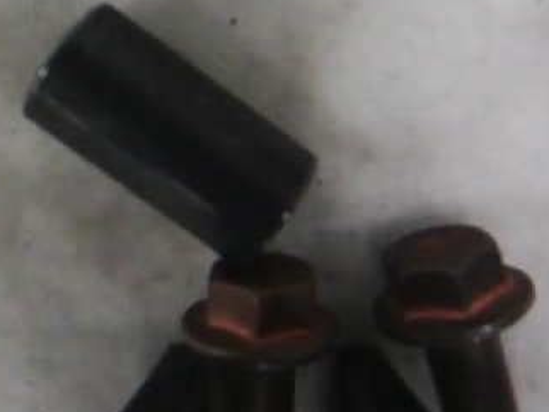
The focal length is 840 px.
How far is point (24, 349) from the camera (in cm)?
12.1
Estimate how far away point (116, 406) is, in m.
0.122
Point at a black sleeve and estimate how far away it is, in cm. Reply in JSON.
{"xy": [173, 152], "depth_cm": 10.1}
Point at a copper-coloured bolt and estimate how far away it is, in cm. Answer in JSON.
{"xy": [258, 314], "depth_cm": 10.4}
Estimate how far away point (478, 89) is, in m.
0.115
